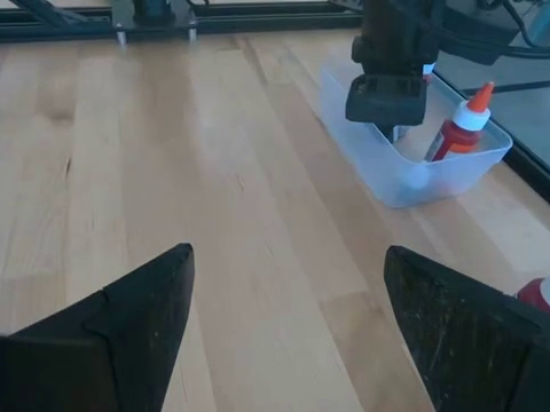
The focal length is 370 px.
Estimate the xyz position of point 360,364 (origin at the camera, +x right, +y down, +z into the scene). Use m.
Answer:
(0.061, 0.113, 0.269)

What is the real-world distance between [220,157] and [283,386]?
0.780 feet

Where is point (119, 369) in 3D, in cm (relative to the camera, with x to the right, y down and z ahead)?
(-2.6, 2.8, 6.2)

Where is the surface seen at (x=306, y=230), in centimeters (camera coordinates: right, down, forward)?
(2.9, 2.3, 34.6)

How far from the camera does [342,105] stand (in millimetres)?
411

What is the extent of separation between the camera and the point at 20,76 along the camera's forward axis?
0.461 meters

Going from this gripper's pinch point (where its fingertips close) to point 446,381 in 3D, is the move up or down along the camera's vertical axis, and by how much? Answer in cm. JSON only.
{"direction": "down", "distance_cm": 2.0}

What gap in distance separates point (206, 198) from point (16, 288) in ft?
0.563

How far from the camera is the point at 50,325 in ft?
0.191

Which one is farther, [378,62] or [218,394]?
[378,62]

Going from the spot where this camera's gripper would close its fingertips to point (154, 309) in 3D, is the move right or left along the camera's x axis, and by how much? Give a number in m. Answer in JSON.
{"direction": "left", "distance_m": 0.029}

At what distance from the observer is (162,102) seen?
45.6cm

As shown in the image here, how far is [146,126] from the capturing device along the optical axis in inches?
16.56

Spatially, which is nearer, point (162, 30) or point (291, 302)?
point (291, 302)

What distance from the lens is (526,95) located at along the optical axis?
2.468 metres

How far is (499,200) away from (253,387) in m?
0.324

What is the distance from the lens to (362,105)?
0.982 ft

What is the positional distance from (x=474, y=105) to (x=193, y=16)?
0.448 meters

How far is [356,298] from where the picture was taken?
1.002 ft

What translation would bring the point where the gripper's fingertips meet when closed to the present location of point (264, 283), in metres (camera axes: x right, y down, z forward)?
(-0.014, 0.045, 0.193)

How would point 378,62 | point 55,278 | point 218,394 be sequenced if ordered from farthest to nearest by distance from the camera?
point 378,62 → point 55,278 → point 218,394

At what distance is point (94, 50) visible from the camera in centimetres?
52.5

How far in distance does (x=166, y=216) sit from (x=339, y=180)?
183mm

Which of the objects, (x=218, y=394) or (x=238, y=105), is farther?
(x=238, y=105)

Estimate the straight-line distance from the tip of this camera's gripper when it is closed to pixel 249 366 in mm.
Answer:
176

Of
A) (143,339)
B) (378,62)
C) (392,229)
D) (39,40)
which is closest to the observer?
(143,339)

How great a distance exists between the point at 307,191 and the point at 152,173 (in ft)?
0.520
